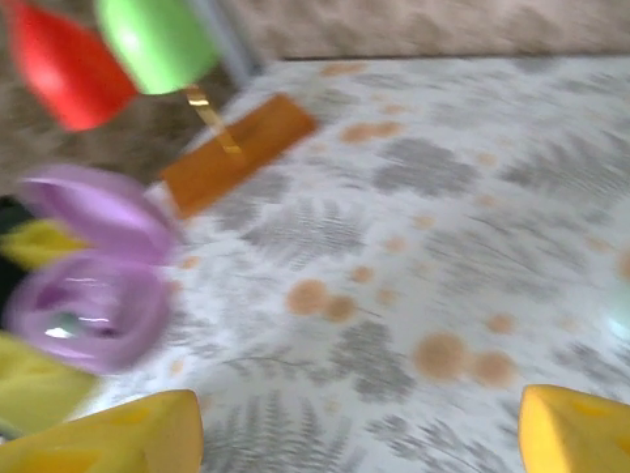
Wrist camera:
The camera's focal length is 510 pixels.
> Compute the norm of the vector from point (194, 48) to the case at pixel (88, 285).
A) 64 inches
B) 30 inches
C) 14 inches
C)
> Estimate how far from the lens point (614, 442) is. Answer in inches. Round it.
3 inches
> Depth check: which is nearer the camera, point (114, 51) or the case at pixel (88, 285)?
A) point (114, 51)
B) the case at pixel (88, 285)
B)
